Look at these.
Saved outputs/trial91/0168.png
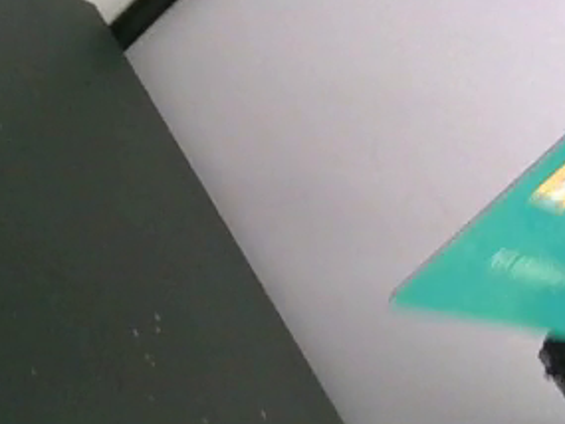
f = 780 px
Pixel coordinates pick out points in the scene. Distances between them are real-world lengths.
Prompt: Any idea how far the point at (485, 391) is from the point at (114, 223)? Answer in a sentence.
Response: I'd say 41.1 centimetres.

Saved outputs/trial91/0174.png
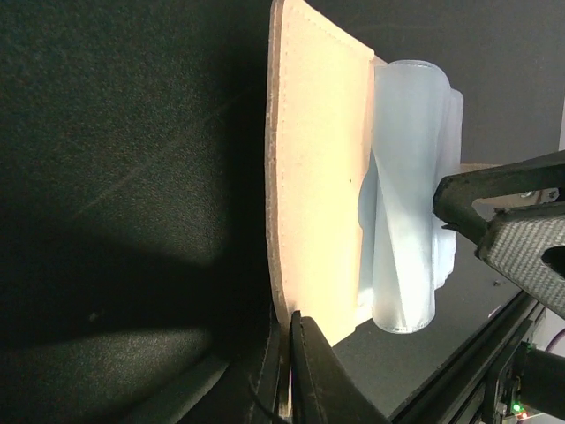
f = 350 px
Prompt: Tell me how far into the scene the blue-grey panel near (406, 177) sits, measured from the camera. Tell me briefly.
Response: Somewhere near 12.7 centimetres.

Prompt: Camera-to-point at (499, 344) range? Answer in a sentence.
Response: It's roughly 34.5 centimetres from the lens.

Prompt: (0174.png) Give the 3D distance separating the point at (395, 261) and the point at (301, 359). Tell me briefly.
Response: Somewhere around 7.4 centimetres.

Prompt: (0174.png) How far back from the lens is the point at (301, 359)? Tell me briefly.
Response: 6.9 centimetres, roughly.

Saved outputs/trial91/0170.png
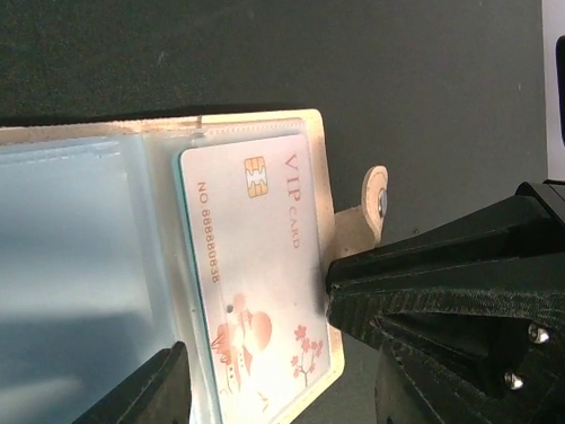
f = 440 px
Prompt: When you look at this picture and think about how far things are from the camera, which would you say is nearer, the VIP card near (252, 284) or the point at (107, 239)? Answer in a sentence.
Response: I'd say the point at (107, 239).

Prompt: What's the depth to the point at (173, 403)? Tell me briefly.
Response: Approximately 8.2 centimetres.

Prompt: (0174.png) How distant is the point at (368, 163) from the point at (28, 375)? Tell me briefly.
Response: Straight line: 11.3 centimetres.

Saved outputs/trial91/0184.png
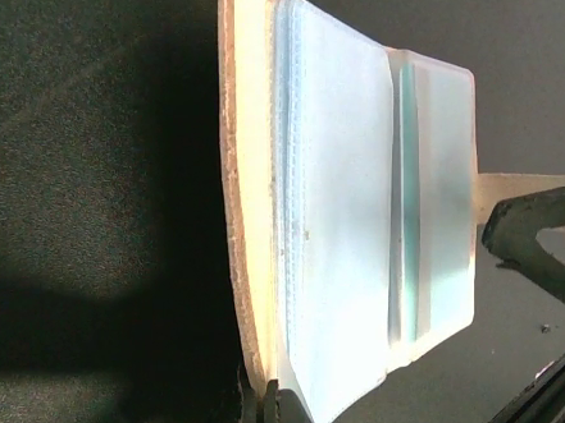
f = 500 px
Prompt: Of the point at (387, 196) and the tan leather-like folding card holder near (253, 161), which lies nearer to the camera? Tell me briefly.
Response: The tan leather-like folding card holder near (253, 161), I think.

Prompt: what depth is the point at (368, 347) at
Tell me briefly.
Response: Roughly 13.7 centimetres.

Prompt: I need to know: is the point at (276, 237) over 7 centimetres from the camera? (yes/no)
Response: Yes.

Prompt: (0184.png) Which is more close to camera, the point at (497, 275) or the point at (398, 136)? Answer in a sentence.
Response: The point at (398, 136) is nearer the lens.

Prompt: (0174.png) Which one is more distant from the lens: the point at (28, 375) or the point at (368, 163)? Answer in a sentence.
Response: The point at (368, 163) is farther.

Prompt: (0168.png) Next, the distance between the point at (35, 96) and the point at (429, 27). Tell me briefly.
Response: Around 41.3 centimetres.

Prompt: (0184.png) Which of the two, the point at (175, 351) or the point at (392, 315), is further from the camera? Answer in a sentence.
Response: The point at (392, 315) is more distant.

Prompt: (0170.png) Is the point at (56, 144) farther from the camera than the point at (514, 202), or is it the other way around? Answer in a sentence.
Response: I think the point at (514, 202).

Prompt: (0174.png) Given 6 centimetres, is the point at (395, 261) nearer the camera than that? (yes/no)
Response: No.

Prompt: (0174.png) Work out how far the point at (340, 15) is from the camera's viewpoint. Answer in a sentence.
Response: Its depth is about 11.6 centimetres.

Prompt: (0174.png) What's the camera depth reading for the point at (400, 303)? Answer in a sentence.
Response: It's 13.3 centimetres away.

